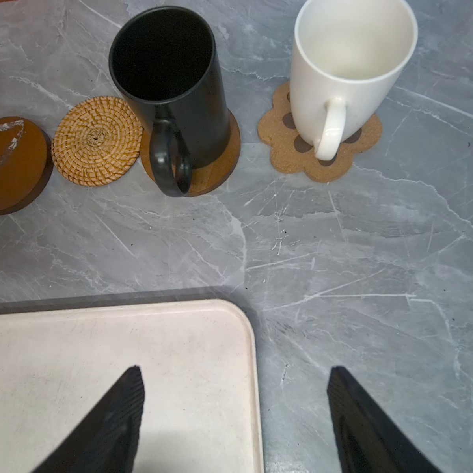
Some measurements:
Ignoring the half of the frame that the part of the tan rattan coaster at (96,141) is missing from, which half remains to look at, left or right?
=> Left.
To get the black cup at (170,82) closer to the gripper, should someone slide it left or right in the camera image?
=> Right.
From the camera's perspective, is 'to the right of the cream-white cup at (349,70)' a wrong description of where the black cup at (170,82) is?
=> Yes.
